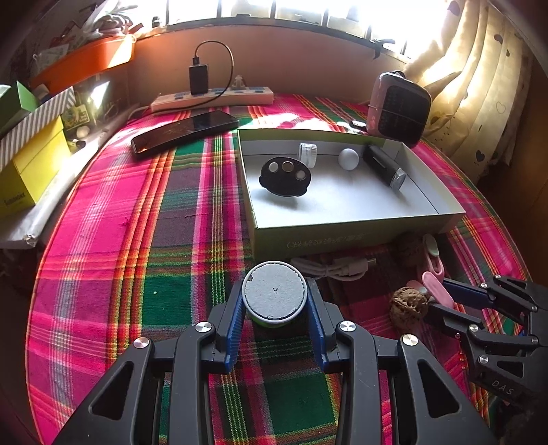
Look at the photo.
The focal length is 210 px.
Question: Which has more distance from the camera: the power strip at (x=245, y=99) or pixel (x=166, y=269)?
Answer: power strip at (x=245, y=99)

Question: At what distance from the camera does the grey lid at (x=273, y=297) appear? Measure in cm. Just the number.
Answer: 10.3

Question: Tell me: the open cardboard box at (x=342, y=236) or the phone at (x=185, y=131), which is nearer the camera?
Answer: open cardboard box

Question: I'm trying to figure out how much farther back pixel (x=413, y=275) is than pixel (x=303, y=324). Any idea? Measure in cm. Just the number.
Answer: 2.8

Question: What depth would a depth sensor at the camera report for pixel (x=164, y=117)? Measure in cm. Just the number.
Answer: 32.8

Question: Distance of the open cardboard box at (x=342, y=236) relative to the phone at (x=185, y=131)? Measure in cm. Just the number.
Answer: 25.0

